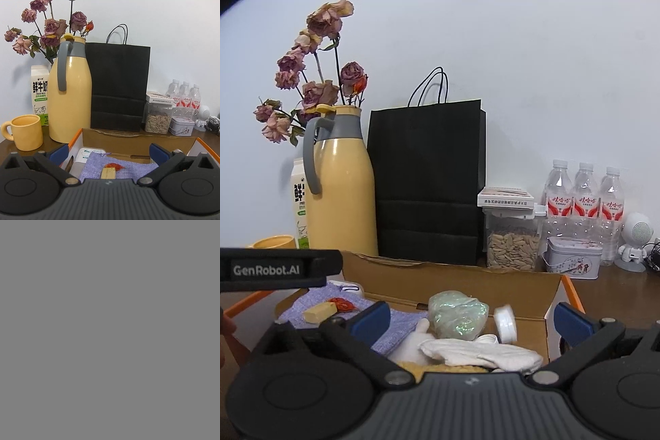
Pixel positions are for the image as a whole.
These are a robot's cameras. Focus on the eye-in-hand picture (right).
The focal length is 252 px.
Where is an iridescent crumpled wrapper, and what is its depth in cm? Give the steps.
Location: (457, 314)
Endpoints: (428, 313), (487, 318)
Apparent size = √((487 - 428)² + (318 - 313)²) = 59 px
Real size ≈ 6.0 cm
Distance from the camera = focal length × real size / apparent size = 252 × 6.0 / 59 = 25.6 cm
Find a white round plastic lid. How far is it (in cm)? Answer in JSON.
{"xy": [505, 324], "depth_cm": 26.2}
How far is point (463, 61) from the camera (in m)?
0.491
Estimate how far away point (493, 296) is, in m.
0.317
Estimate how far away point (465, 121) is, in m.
0.427
